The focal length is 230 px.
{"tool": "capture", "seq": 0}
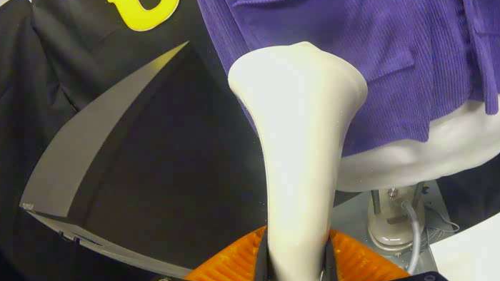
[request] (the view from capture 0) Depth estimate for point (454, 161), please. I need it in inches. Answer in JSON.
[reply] {"estimate_in": 9.0}
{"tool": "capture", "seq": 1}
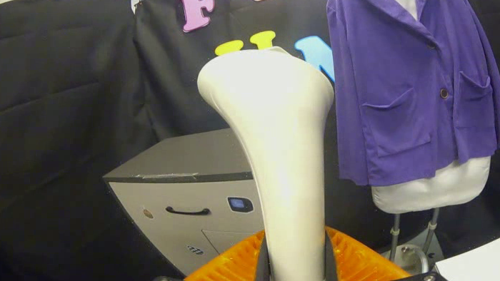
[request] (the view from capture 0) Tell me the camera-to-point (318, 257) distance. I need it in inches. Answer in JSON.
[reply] {"estimate_in": 4.3}
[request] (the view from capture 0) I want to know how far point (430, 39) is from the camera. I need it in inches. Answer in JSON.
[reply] {"estimate_in": 5.5}
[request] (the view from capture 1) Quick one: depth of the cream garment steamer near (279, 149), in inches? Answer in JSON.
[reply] {"estimate_in": 4.7}
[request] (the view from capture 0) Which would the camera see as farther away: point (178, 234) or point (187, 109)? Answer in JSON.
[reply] {"estimate": "point (187, 109)"}
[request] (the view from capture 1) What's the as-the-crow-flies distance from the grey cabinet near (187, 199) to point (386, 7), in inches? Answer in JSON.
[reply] {"estimate_in": 24.5}
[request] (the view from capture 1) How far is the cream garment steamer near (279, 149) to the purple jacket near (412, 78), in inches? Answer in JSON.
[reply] {"estimate_in": 17.6}
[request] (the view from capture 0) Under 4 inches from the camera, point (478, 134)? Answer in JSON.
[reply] {"estimate": false}
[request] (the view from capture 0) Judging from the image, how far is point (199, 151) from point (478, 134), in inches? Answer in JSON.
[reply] {"estimate_in": 13.8}
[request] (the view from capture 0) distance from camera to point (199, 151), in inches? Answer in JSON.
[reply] {"estimate_in": 10.4}
